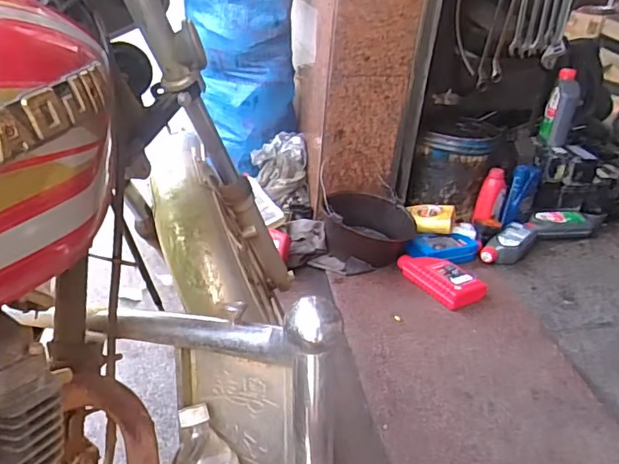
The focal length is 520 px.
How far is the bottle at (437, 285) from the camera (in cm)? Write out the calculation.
Edges: (403, 255), (476, 303)
Real span ≈ 24.4 cm
Span in pixels = √((476 - 403)² + (303 - 255)²) = 87 px
Distance from the camera = focal length × real span / span in pixels = 520 × 24.4 / 87 = 145.8 cm
